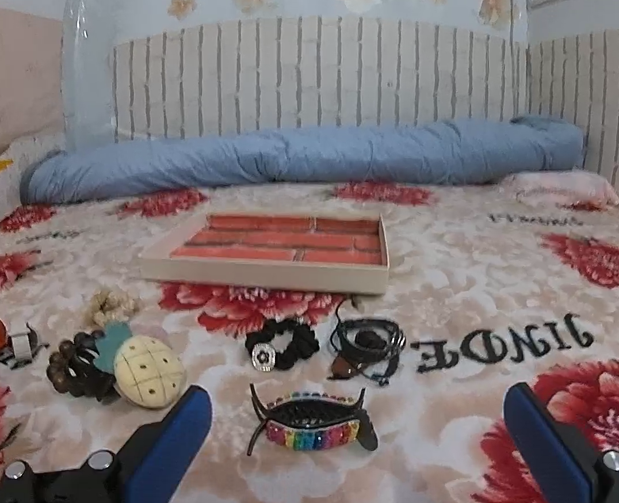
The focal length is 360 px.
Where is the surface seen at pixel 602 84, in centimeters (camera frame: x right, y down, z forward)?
(96.7, -61.4, 80.5)

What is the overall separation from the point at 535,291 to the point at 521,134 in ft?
2.632

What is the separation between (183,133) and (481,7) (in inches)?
55.21

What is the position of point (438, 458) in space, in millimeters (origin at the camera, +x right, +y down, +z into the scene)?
(77, 128, 182)

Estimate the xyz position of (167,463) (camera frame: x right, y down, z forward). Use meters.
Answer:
(-0.040, 0.054, 0.076)

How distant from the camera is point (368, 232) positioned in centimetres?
61.2

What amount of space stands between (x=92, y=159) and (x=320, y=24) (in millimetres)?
988

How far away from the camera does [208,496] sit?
0.527 ft

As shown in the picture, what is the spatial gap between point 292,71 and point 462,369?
133.5 centimetres

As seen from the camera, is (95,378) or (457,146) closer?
(95,378)

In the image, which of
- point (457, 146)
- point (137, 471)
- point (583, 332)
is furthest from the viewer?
point (457, 146)

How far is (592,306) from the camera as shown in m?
0.336

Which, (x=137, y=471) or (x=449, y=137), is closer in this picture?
(x=137, y=471)

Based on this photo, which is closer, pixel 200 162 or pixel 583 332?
pixel 583 332

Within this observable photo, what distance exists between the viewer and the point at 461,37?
4.007 feet

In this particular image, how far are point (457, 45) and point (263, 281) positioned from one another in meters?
1.396

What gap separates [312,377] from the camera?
0.903 feet

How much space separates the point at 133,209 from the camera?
2.788 ft

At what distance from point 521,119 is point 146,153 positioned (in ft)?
4.355

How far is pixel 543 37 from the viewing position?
3.534 ft

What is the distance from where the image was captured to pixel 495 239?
56.2cm

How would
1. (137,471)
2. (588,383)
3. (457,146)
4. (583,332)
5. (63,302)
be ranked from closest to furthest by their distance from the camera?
(137,471), (588,383), (583,332), (63,302), (457,146)

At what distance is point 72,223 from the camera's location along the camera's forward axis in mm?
791
